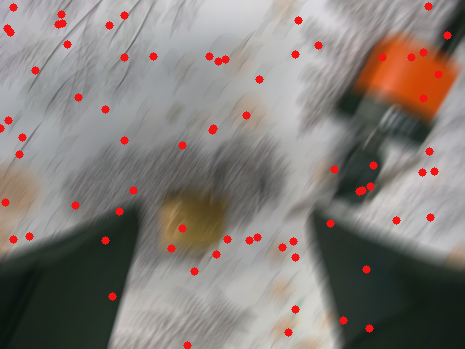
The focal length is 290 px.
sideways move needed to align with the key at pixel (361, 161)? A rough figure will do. Right by 7 centimetres
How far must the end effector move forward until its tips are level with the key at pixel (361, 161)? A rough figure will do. 2 centimetres
